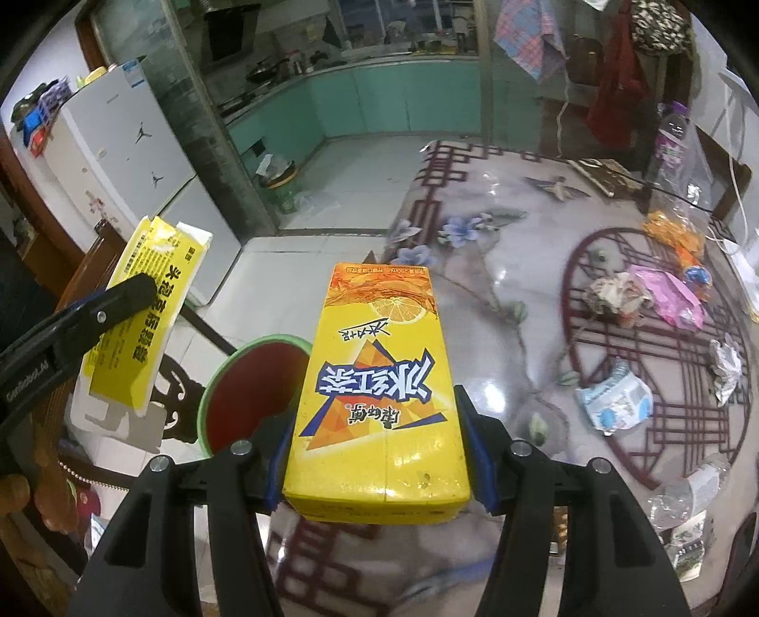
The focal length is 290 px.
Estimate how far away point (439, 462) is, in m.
0.079
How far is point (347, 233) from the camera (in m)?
1.566
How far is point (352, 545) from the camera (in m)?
0.210
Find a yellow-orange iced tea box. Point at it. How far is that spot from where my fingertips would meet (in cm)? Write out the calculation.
Where the fingertips would meet: at (382, 400), depth ≈ 12.9 cm
Yellow-orange iced tea box: at (378, 451), depth ≈ 8.2 cm
Forward = object depth - fingertip depth = 8.2 - 12.9 = -4.7 cm
Right of the fingertips ≈ -0.2 cm
Down from the fingertips ≈ 0.3 cm
Distance = √(forward² + right² + down²) = √((-4.7)² + (-0.2)² + 0.3²) = 4.7 cm
